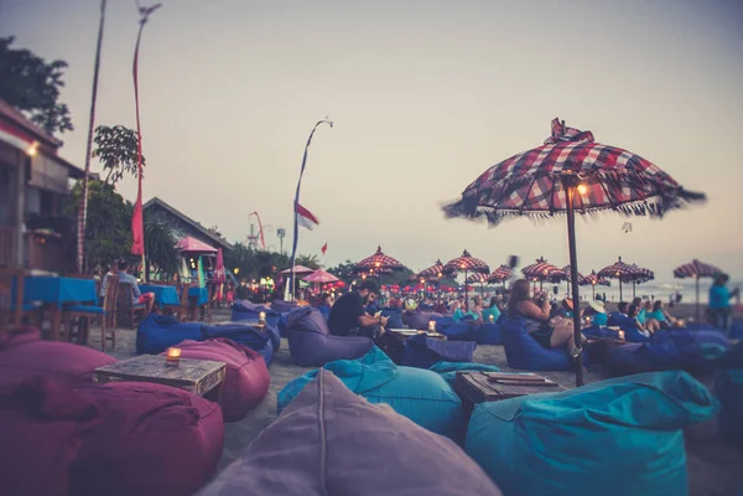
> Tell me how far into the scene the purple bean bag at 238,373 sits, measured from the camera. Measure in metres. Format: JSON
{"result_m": 3.28}
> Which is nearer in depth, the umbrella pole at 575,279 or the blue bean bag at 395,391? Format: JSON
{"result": "blue bean bag"}
